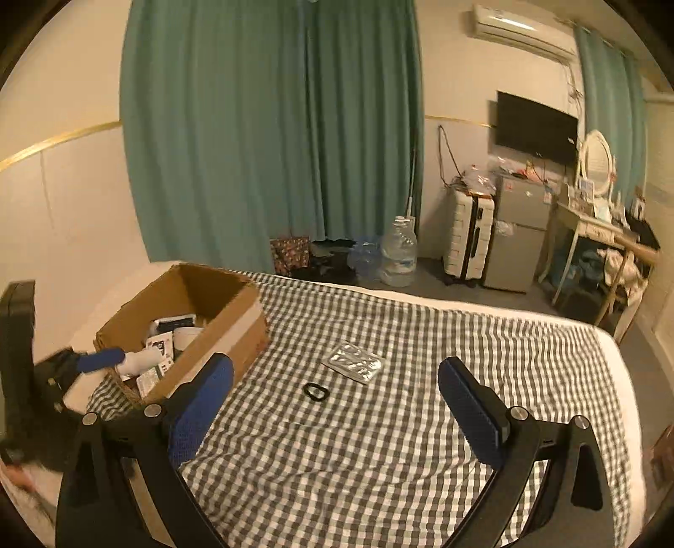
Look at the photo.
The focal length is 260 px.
Out of the point at 332,341 and the point at 187,171, which is closer in?
point at 332,341
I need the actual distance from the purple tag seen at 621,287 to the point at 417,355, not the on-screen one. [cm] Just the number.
Purple tag not found
Locate an open cardboard box and estimate the distance from the camera (cm).
236,312, 37.1 cm
Depth of the foil packet from the viewer? [cm] Just the number.
43.6
